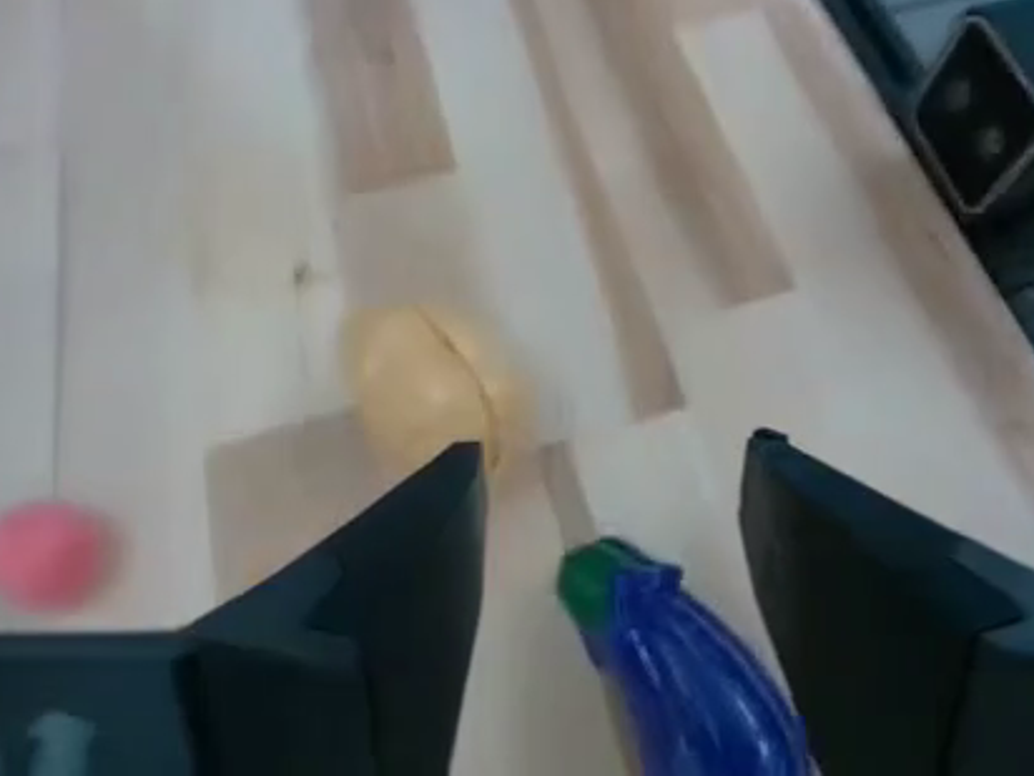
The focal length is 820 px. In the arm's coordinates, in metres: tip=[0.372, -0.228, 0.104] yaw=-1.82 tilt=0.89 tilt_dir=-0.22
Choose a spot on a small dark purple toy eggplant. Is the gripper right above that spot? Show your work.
Small dark purple toy eggplant: pixel (688, 656)
Going straight down, the gripper lands at: (593, 616)
Gap right in the picture ≈ 0.020 m
Gap up in the picture ≈ -0.010 m
Picture right, in the arm's axes = (cos(yaw), sin(yaw)) = (cos(-1.82), sin(-1.82)) = (-0.247, -0.969)
Picture up, in the arm's axes = (-sin(yaw), cos(yaw)) = (0.969, -0.247)
Move = gap right × picture right + gap up × picture up = 0.020 × (-0.247, -0.969) + (-0.010) × (0.969, -0.247) = (-0.015, -0.017) m
New position = tip + move = (0.372, -0.228) + (-0.015, -0.017) = (0.357, -0.245) m
Length of the move = √((-0.015)² + (-0.017)²) = 0.023 m
Lined up (within 0.02 m)? 0.023 ≥ 0.02, so no
